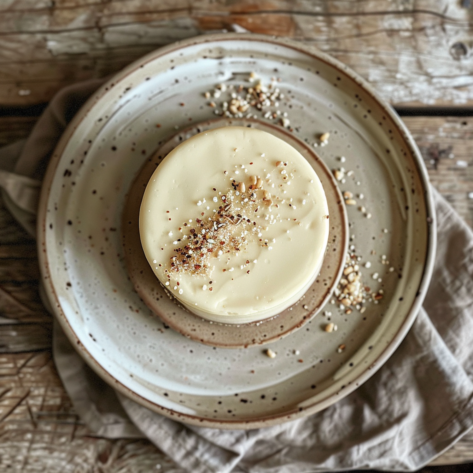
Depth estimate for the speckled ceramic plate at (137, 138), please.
39.1 centimetres
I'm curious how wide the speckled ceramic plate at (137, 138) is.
22.1 centimetres
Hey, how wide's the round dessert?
10.0 centimetres
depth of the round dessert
34.8 centimetres
